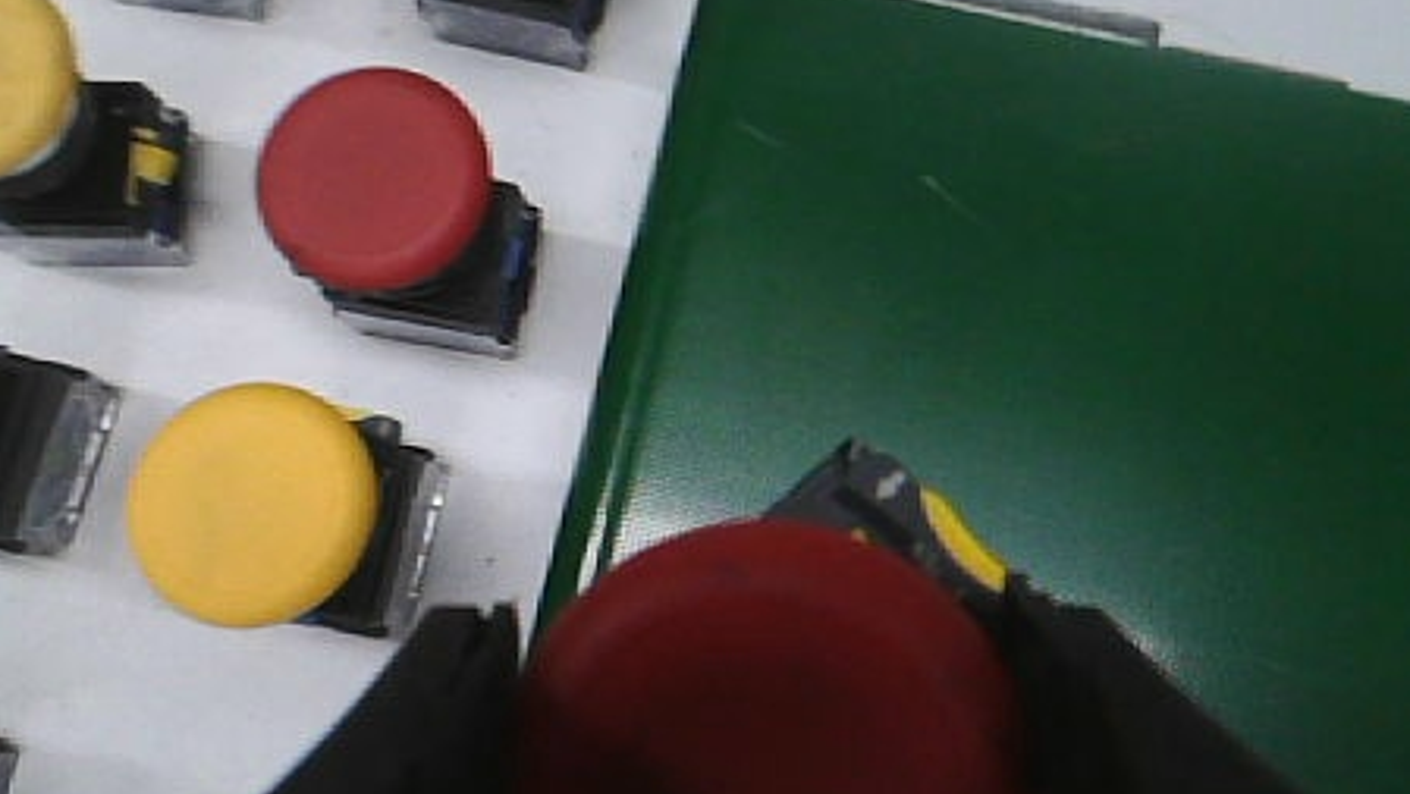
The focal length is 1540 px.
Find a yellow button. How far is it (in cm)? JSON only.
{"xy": [252, 491], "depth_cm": 23.8}
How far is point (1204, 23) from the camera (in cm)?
33.5
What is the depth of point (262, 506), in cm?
23.8
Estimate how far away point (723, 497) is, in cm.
24.5
